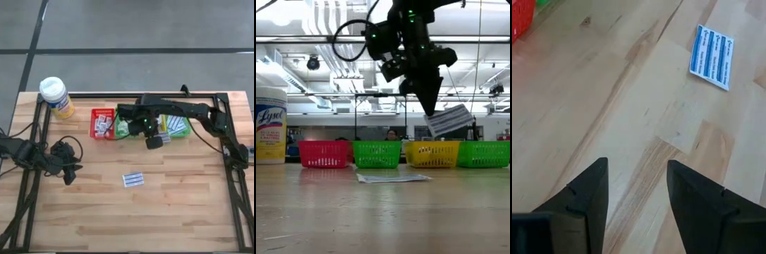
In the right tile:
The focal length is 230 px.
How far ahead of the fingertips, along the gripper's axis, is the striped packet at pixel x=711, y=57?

20.9 centimetres

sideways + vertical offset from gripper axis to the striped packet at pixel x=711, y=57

10.6 centimetres right, then 4.2 centimetres up

